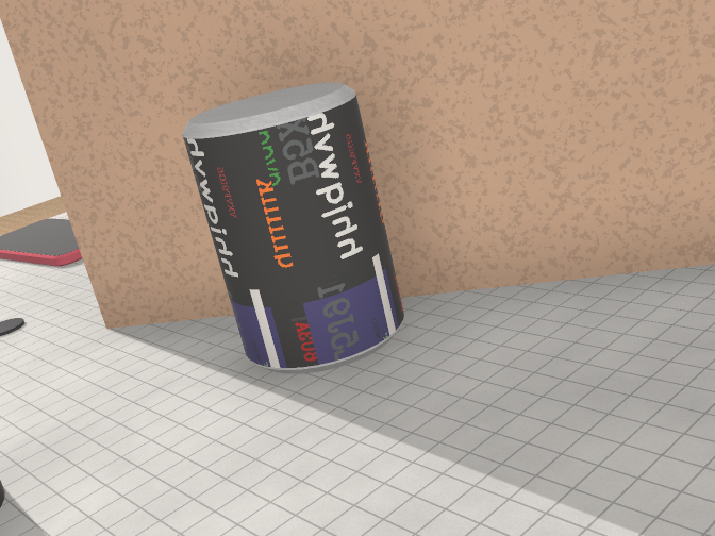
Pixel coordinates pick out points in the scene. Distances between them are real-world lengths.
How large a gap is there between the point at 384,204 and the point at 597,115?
0.104 m

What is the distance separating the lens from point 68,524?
29.4 cm

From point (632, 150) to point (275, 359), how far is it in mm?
176

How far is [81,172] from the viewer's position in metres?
0.444

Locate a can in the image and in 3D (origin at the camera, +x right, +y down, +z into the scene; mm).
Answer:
[297,227], at (-24, -16, 340)

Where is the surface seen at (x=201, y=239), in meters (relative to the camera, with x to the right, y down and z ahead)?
(-0.079, -0.014, 0.440)

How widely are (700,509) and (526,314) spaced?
5.91 inches

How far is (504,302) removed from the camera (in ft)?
1.280

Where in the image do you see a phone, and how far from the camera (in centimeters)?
[35,244], 67.7 centimeters

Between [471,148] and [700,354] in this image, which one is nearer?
[700,354]

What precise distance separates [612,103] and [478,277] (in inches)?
3.92

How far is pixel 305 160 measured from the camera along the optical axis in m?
0.334

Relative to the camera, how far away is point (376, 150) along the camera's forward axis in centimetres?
39.9

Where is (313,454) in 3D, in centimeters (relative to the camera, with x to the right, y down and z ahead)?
(-1.5, 6.5, 30.2)

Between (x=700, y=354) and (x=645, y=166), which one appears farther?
(x=645, y=166)

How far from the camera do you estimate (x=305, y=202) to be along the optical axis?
0.338m

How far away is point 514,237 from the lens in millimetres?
398

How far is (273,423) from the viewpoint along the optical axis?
0.330 metres

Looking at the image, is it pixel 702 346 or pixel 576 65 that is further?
pixel 576 65

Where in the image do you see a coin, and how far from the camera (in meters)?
(4,328), 0.511 meters
